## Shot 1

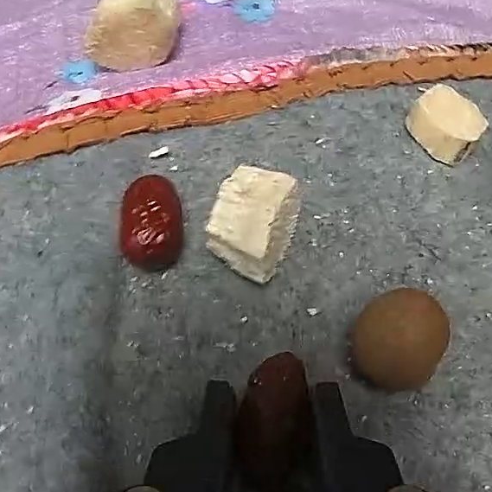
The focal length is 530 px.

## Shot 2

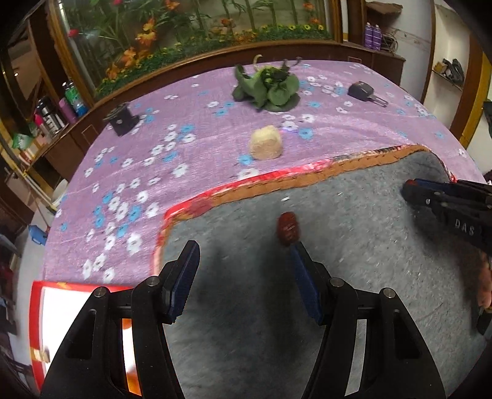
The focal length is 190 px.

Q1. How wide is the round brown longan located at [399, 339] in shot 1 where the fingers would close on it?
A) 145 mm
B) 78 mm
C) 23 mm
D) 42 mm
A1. C

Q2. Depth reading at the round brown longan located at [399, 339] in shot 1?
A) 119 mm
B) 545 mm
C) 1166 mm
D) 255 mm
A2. A

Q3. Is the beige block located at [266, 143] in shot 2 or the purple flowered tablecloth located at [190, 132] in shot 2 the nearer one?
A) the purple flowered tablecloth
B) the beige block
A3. B

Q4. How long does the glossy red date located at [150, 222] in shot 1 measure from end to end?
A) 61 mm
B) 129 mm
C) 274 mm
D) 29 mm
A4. D

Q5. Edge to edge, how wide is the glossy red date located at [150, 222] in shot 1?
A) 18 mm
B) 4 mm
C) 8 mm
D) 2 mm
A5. A

